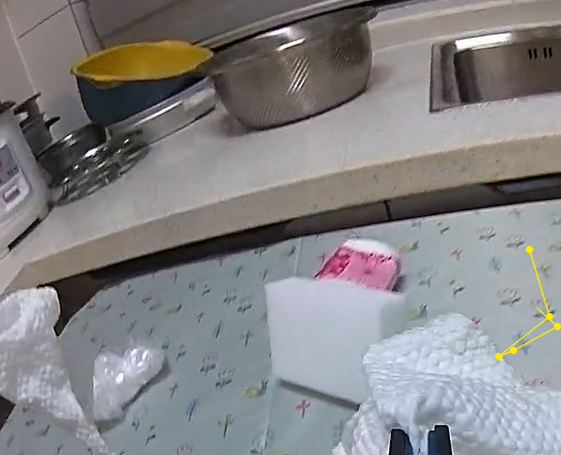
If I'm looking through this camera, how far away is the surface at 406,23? Around 94.5 centimetres.
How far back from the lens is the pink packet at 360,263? Around 40.2 centimetres.
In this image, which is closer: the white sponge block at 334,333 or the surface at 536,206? The white sponge block at 334,333.
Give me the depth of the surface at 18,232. Around 77.7 centimetres.
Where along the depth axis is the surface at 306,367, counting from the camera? Around 34.5 centimetres.
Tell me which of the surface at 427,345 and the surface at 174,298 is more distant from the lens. The surface at 174,298.
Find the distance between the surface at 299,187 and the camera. Around 52.9 centimetres.
